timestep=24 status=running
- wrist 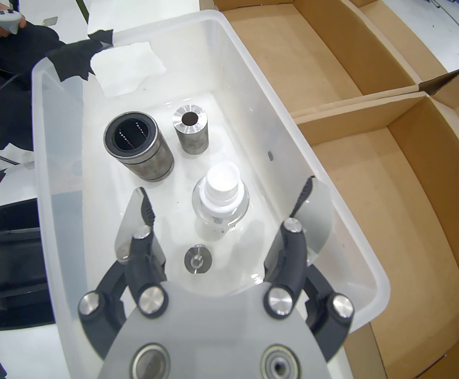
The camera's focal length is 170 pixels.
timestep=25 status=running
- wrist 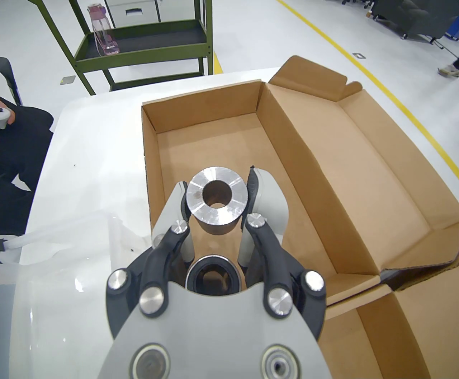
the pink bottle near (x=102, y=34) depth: 29 inches.
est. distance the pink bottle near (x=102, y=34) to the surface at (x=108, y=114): 29 inches.
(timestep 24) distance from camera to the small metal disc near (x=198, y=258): 6 inches.
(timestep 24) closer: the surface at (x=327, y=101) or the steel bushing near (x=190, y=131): The steel bushing near (x=190, y=131).
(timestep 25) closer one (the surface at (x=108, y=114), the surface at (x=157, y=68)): The surface at (x=108, y=114).
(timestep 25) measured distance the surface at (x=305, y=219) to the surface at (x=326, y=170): 3 inches.
